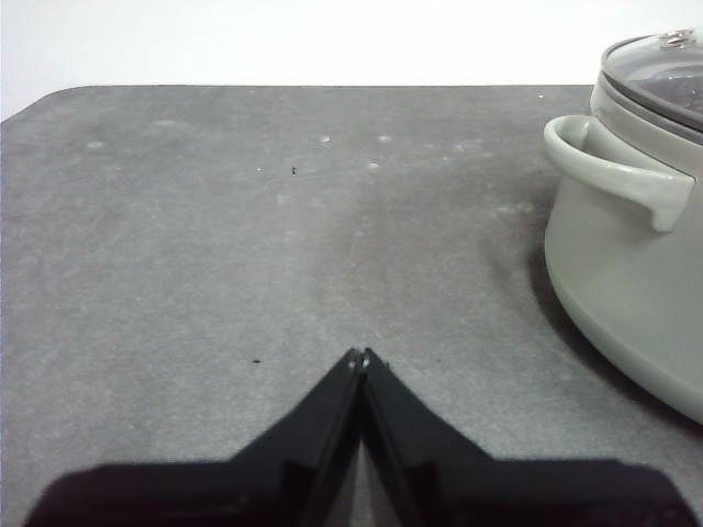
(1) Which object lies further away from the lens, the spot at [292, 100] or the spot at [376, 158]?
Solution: That would be the spot at [292, 100].
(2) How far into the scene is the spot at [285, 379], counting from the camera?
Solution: 264mm from the camera.
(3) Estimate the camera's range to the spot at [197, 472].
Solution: Roughly 56mm.
